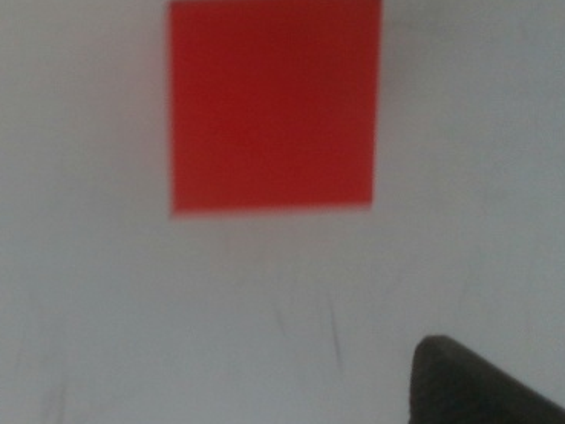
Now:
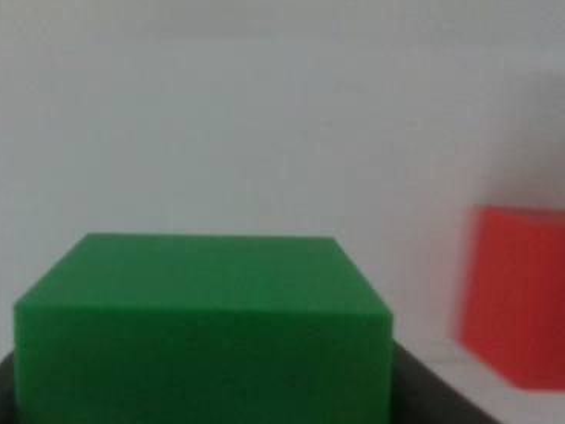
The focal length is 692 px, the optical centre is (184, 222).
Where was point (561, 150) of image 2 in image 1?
out of view
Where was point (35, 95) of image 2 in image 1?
out of view
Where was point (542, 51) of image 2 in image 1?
out of view
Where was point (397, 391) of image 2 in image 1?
on the gripper
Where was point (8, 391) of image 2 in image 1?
on the gripper
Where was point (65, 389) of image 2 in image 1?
moved
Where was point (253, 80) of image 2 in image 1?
out of view
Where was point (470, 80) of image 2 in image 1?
out of view
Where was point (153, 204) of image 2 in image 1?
out of view
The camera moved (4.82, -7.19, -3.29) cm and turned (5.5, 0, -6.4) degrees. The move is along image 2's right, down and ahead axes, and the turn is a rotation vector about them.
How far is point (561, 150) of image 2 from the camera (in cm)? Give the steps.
In image 1: out of view, so can't triangulate
Depth by eye ≈ 24.8 cm
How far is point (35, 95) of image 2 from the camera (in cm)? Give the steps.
In image 1: out of view, so can't triangulate
Depth by eye ≈ 24.0 cm
